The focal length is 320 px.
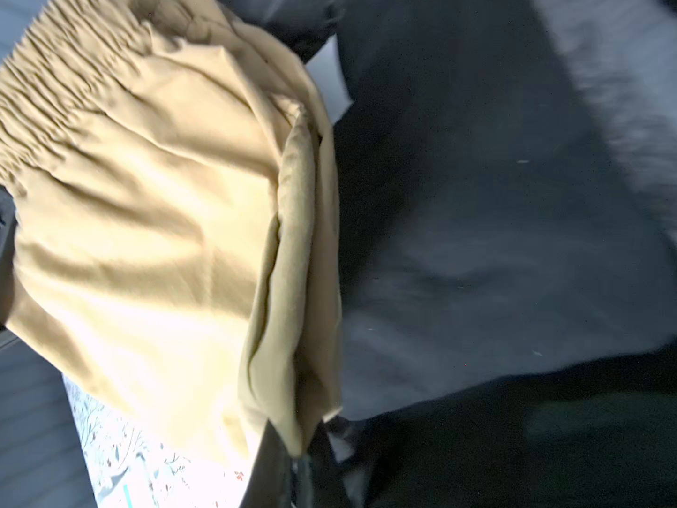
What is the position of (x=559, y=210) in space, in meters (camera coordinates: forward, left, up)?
(0.159, -0.100, 0.019)

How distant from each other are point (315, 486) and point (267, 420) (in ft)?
0.067

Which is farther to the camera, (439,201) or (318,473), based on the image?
(439,201)

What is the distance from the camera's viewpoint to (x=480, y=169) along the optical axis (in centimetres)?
17.7

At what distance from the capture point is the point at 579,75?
15.4 centimetres

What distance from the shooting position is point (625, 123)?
0.489 feet

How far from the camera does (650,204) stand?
15.0 cm

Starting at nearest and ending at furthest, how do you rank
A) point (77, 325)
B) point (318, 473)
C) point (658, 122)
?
point (318, 473), point (658, 122), point (77, 325)

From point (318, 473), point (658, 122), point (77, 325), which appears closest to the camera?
point (318, 473)

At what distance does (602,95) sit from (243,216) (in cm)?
16.7

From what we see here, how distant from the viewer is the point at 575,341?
167 millimetres

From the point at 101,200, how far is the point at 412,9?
19.7cm

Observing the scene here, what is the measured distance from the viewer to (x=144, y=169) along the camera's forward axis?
0.146 m

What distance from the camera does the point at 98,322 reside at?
0.163m

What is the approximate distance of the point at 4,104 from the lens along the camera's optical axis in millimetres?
140

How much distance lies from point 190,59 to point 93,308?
0.439 ft

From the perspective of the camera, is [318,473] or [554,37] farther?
[554,37]

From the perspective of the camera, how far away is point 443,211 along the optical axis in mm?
189

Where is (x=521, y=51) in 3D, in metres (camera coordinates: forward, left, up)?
(0.163, -0.088, 0.093)

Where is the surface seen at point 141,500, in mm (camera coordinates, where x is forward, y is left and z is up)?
(556, 364, -425)

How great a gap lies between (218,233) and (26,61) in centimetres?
13.2

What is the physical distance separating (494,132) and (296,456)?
0.549 ft
